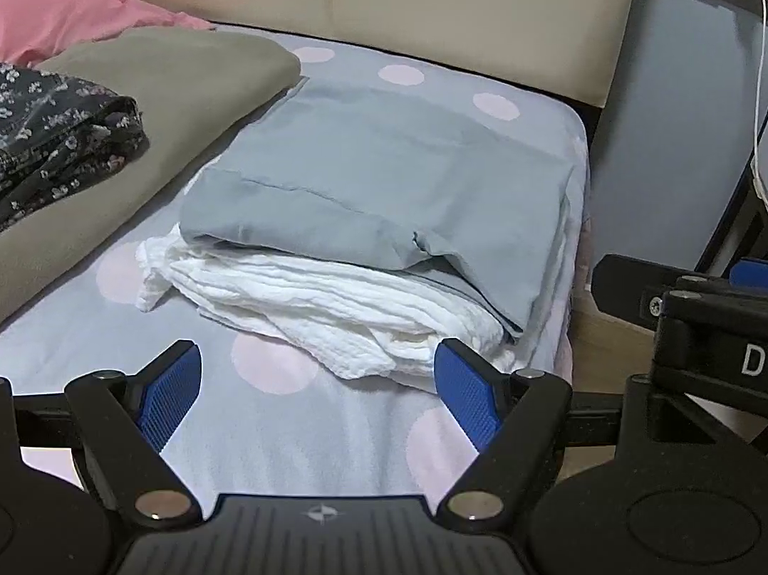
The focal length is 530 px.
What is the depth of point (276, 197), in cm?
38.5
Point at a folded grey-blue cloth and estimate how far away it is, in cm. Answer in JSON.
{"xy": [389, 182], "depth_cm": 41.2}
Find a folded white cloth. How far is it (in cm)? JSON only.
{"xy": [318, 303], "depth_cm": 33.8}
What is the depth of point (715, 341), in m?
0.100
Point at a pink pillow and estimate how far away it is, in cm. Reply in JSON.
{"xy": [11, 18], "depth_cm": 67.5}
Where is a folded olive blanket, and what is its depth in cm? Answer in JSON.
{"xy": [153, 124], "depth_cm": 51.9}
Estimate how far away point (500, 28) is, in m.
0.774
